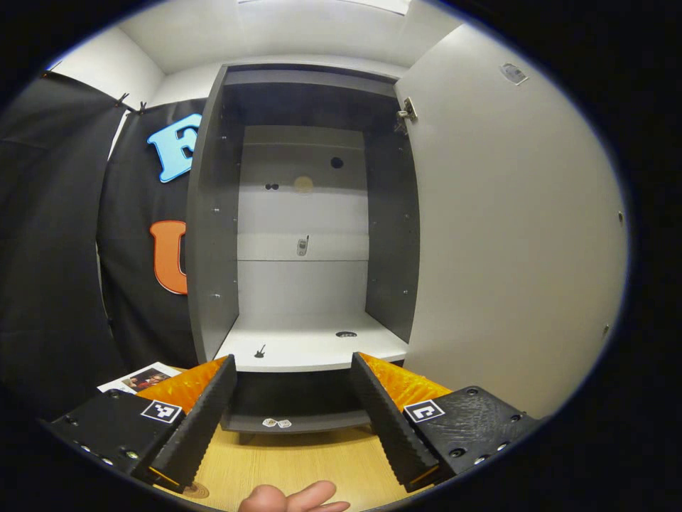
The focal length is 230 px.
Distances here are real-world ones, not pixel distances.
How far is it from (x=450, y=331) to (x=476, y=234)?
150 millimetres

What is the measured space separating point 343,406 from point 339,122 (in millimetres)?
800

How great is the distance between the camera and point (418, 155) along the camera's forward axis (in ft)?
1.114

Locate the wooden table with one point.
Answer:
[301,462]

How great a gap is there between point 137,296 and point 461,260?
3.132 feet

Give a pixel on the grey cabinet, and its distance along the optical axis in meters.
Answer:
[212, 235], 0.327 meters

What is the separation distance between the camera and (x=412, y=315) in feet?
1.273

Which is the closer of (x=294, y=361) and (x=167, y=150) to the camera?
(x=294, y=361)

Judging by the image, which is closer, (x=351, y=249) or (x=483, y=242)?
(x=483, y=242)

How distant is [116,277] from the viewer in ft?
1.753

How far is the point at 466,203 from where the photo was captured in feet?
0.833

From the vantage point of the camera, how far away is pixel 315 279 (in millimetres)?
564

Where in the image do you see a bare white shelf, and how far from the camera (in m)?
(307,349), 0.369 m

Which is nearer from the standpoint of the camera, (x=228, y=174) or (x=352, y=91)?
(x=352, y=91)

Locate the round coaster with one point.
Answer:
(195, 489)

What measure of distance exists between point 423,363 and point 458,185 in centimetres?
30.2

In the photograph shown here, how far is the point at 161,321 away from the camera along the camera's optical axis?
599 millimetres

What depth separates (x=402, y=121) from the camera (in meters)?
0.360

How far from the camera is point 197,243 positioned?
10.35 inches

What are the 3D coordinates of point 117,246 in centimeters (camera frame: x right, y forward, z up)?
(-81.9, 53.7, 4.5)

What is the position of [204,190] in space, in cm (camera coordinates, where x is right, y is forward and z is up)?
(-19.3, 27.2, 11.1)
